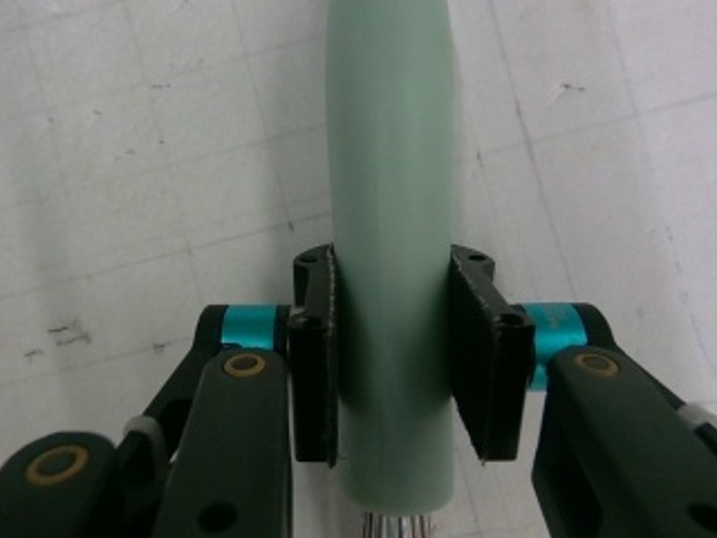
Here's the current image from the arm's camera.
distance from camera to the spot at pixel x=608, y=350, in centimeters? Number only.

6.7

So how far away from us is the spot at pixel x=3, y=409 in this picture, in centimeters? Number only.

10.3

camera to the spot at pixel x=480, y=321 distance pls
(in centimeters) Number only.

7.0

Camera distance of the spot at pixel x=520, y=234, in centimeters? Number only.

10.5

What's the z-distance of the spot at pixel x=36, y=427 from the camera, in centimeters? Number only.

10.3

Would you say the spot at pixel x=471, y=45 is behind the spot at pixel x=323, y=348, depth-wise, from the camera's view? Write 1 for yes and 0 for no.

1

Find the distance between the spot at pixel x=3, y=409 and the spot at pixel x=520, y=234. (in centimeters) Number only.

11.9

